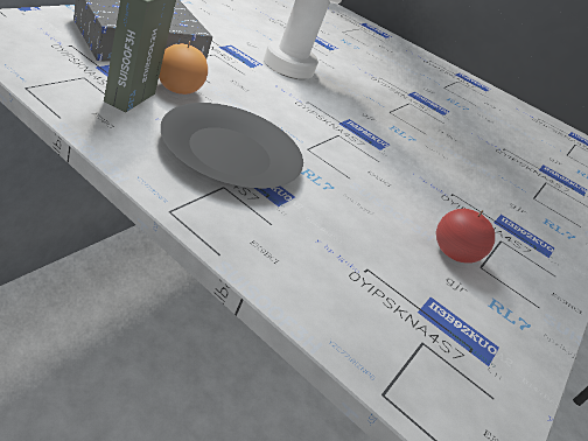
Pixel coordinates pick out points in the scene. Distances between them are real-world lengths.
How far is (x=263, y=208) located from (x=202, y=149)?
0.128 m

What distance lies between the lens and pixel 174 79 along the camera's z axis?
0.802 metres

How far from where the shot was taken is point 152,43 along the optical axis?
72.4 cm

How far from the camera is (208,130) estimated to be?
784mm

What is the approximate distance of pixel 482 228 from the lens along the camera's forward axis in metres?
0.714

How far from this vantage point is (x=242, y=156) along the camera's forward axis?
760mm

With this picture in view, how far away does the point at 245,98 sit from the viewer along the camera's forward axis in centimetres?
91.3

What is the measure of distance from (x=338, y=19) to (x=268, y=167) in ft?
2.853

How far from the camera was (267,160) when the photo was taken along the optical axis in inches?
30.57

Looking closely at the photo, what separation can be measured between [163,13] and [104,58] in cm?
18.4

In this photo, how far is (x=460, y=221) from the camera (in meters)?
0.718

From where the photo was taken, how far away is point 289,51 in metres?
1.033

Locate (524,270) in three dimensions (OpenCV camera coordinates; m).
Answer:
(0.316, 0.066, 0.795)

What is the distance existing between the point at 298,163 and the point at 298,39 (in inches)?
14.28

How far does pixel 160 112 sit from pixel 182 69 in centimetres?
7.5

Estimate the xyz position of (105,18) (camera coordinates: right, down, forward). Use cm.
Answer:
(-30.3, -32.6, 83.1)

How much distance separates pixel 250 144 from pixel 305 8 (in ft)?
1.136

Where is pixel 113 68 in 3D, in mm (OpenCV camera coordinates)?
(-249, -210, 718)
